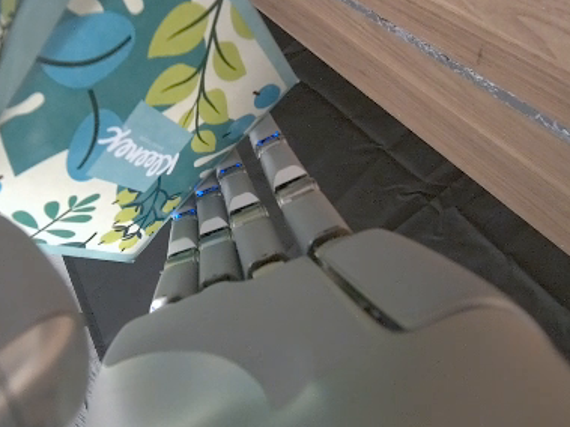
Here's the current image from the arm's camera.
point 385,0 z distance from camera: 37cm
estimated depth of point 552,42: 27cm
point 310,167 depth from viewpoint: 69cm
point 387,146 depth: 65cm
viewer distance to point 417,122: 58cm
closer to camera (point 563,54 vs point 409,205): point 563,54
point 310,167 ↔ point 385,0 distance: 34cm
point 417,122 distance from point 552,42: 31cm
